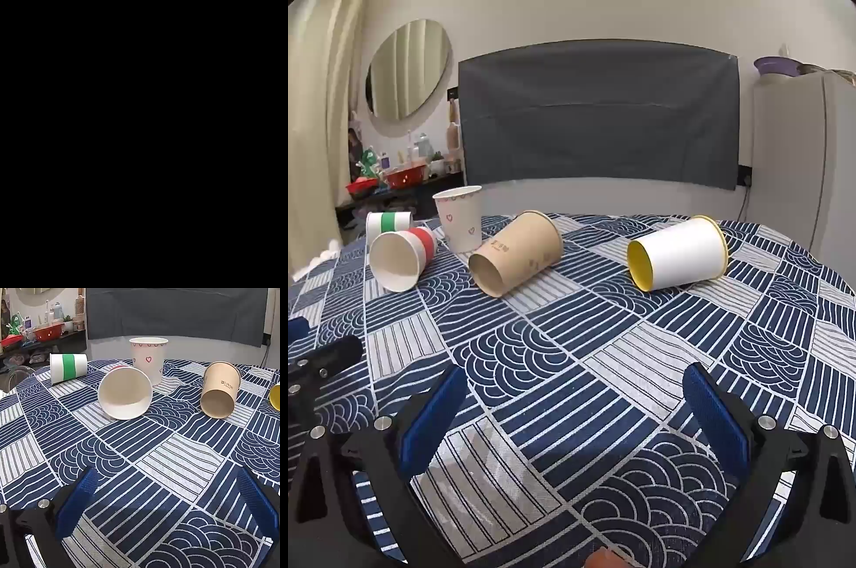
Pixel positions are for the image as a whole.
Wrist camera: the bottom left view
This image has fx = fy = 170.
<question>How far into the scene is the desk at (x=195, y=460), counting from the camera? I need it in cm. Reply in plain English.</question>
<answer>Close to 17.7 centimetres.</answer>
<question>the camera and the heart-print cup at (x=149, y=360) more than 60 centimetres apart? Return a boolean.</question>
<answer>false</answer>
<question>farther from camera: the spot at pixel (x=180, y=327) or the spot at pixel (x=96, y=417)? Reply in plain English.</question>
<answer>The spot at pixel (x=180, y=327) is deeper.</answer>
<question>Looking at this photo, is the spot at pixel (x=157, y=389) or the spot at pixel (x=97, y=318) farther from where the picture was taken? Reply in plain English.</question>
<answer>That's the spot at pixel (x=97, y=318).</answer>
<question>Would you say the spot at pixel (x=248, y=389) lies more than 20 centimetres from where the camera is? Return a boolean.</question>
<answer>true</answer>
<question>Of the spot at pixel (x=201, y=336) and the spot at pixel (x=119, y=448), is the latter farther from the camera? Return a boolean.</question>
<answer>false</answer>
